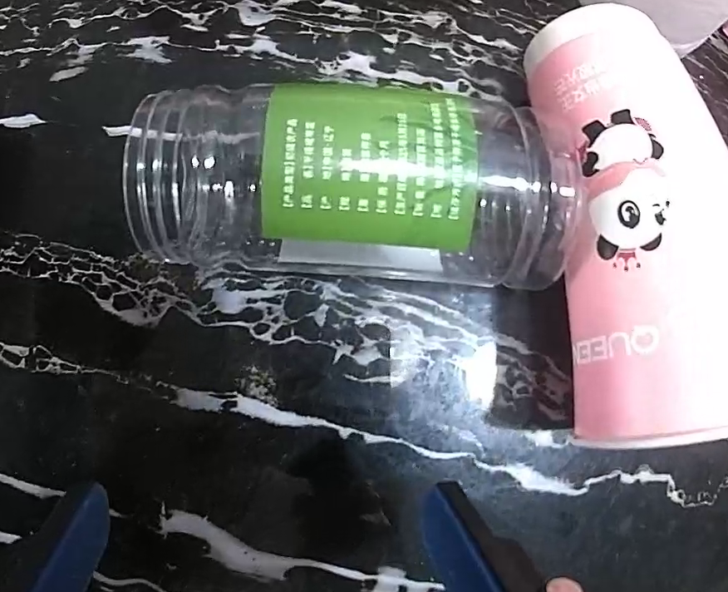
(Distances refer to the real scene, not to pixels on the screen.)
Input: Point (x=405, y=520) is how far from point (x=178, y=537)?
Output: The segment joining point (x=178, y=537) and point (x=405, y=520) has a length of 8.7 cm.
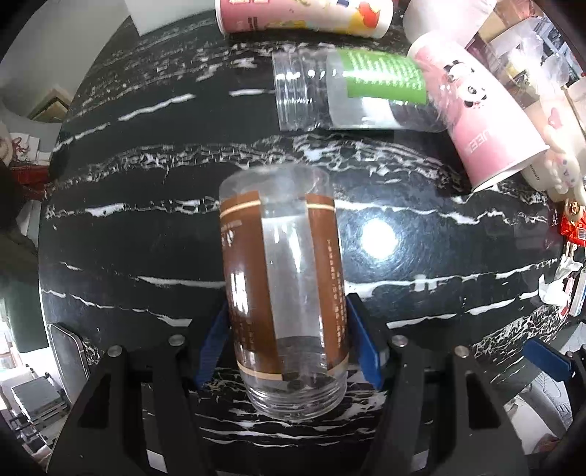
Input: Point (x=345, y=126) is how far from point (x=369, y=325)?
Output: The segment joining point (x=369, y=325) and point (x=345, y=126) has a length of 11.9 cm.
